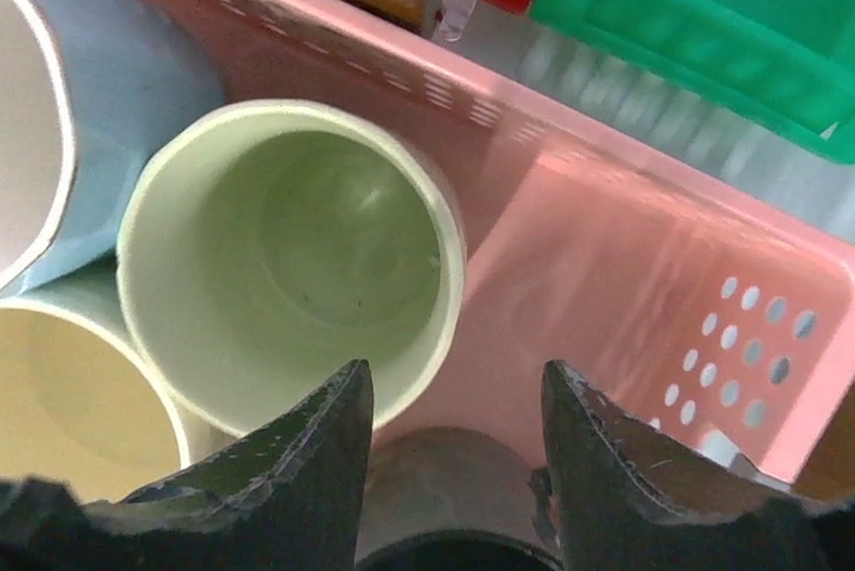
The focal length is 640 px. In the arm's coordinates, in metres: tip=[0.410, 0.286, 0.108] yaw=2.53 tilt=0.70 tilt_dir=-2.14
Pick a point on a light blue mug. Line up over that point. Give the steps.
Light blue mug: pixel (18, 80)
Going straight down, the gripper lands at: (455, 367)
Error right in the image ≈ -0.100 m
Error up in the image ≈ 0.067 m
Image right, in the arm's axes = (cos(yaw), sin(yaw)) = (cos(2.53), sin(2.53)) = (-0.819, 0.574)
Image up, in the arm's axes = (-sin(yaw), cos(yaw)) = (-0.574, -0.819)
Move = error right × image right + error up × image up = -0.100 × (-0.819, 0.574) + 0.067 × (-0.574, -0.819) = (0.043, -0.112) m
Goal = tip + move = (0.410, 0.286) + (0.043, -0.112) = (0.453, 0.174) m
Distance to move = √(0.043² + (-0.112)²) = 0.120 m
Lined up before moving (within 0.02 m)? 0.120 ≥ 0.02, so no
